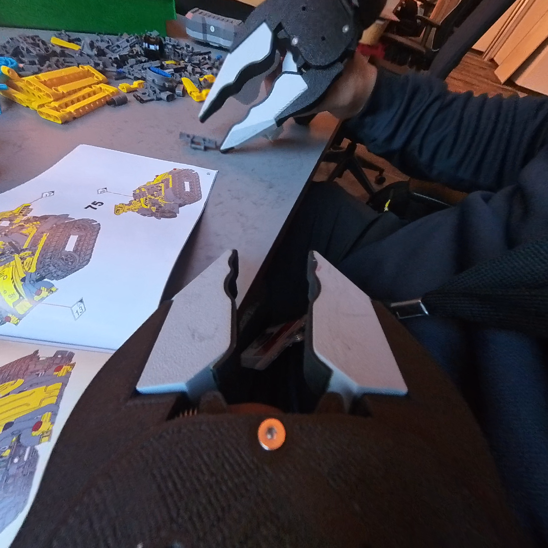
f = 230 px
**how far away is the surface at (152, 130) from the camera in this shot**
248 mm, roughly.

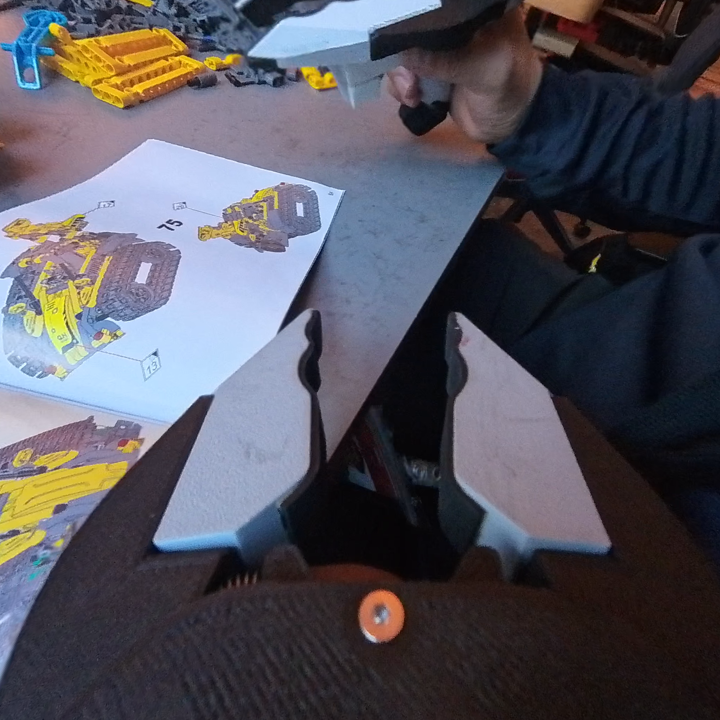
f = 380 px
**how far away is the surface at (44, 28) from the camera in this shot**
277 mm, roughly.

